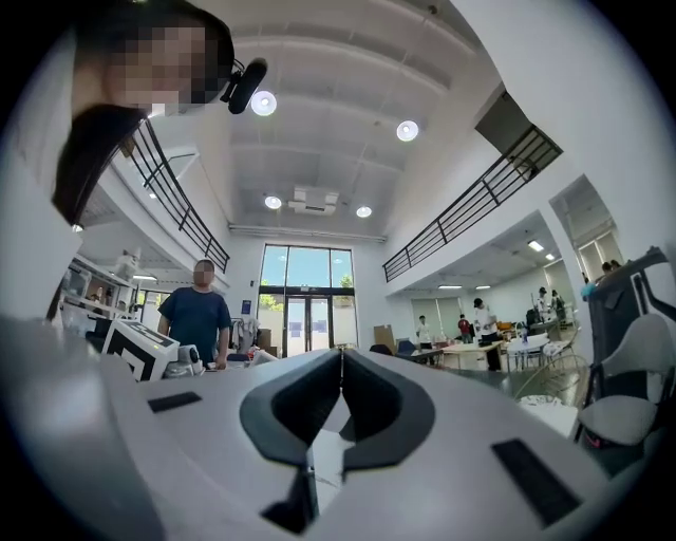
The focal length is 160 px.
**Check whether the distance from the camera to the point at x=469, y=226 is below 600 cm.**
yes

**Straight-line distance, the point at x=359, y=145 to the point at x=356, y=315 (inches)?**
Just about 218.9 in.

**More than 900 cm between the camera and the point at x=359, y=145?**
no

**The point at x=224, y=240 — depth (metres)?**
The depth is 4.626 m.

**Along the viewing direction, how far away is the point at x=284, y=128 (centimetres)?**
Depth: 337.3 cm.

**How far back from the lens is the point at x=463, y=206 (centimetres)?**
Close to 298.7 cm.

